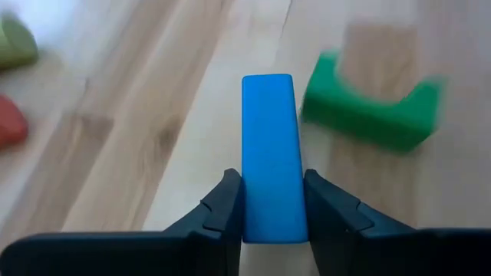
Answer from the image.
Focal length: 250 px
If the picture were mirrored top-to-bottom, would the blue bar block located at (x=275, y=225) then sit nearer the top edge than the green arch block located at (x=394, y=125)? yes
Should I advise someone starting from the blue bar block located at (x=275, y=225) to search to the left in the image for the green arch block located at (x=394, y=125)? no
With x increasing to the right across the image, is the x-coordinate of the blue bar block located at (x=275, y=225) less than that of the green arch block located at (x=394, y=125)? yes
Sorting the green arch block located at (x=394, y=125) and the blue bar block located at (x=275, y=225) by pixel row counted from the top, largest first, which ends up first in the list: the blue bar block located at (x=275, y=225) or the green arch block located at (x=394, y=125)? the blue bar block
